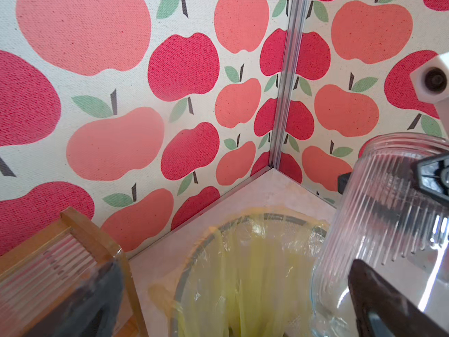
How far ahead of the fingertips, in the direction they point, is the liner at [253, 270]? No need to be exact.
15 centimeters.
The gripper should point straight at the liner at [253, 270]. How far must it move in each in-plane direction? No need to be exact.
Right: 2 centimeters and down: 21 centimeters.
